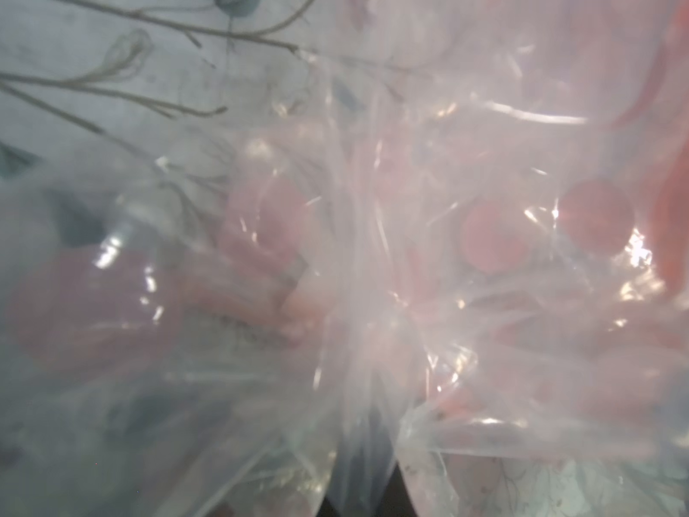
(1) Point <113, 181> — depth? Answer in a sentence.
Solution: Point <113, 181> appears at a camera distance of 69 millimeters.
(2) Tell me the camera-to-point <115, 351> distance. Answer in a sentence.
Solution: From the lens, point <115, 351> is about 71 millimeters away.
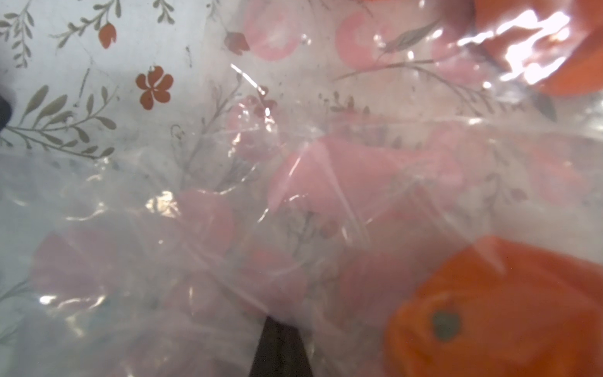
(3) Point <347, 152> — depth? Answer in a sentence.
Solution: Point <347, 152> appears at a camera distance of 106 millimeters.
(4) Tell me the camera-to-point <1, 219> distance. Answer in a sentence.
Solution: From the lens, point <1, 219> is about 96 millimeters away.
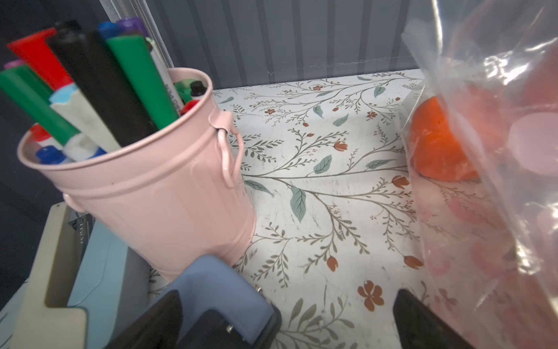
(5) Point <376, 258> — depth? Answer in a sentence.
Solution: Point <376, 258> appears at a camera distance of 158 millimeters.
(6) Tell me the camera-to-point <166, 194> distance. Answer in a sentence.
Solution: From the lens, point <166, 194> is about 109 millimeters away.
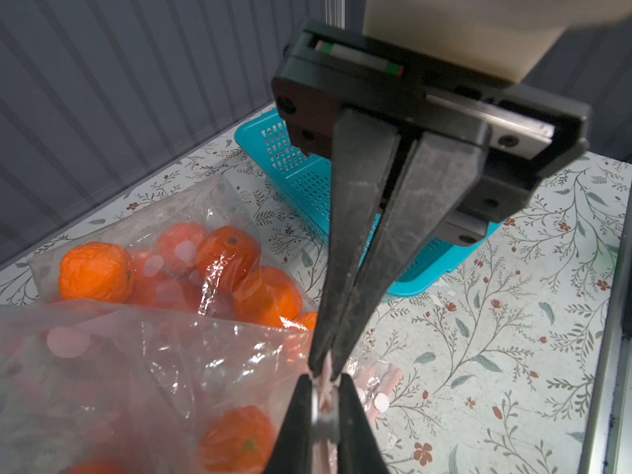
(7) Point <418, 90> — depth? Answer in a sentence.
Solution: Point <418, 90> appears at a camera distance of 80 millimeters.
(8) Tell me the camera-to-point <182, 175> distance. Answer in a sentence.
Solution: From the lens, point <182, 175> is about 523 millimeters away.
